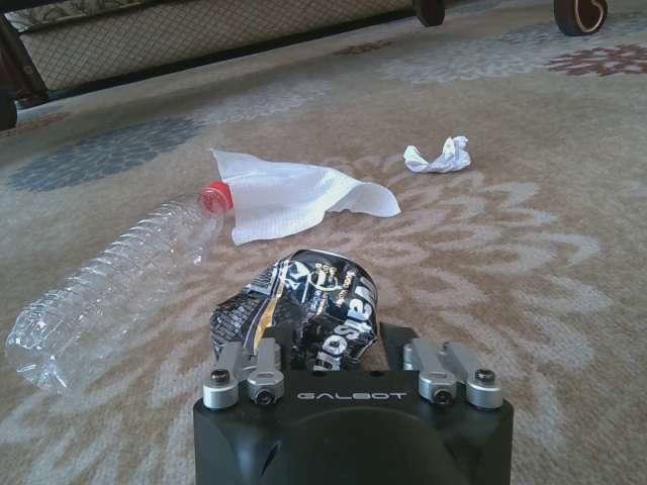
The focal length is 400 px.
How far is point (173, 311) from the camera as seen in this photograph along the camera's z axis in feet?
1.013

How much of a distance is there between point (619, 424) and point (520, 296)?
0.090 meters

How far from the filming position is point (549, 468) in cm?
16.9

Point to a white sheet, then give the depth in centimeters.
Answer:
[292,191], 40.6 centimeters

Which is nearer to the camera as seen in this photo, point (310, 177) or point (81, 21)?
point (310, 177)

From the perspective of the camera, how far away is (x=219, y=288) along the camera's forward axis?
1.061ft

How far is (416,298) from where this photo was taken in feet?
0.890

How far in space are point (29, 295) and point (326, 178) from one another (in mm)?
308

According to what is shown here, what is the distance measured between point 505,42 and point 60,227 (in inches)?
39.02

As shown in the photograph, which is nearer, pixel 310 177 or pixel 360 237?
pixel 360 237

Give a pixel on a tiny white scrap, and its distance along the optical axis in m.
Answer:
(441, 164), 0.420 m

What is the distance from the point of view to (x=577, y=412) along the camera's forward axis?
0.186m

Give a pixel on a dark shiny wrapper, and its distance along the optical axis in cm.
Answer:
(312, 303), 21.6 cm

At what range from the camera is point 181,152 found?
679 mm

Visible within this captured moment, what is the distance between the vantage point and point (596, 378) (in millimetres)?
198

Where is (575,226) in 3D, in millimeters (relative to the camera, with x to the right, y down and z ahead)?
(198, -14, 303)

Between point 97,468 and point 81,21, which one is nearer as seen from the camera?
point 97,468

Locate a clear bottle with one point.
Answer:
(112,283)

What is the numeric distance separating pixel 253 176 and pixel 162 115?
2.304 ft

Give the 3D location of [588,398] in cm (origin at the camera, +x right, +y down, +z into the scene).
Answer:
(13.1, 7.4, 19.1)

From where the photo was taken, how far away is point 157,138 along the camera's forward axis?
787mm
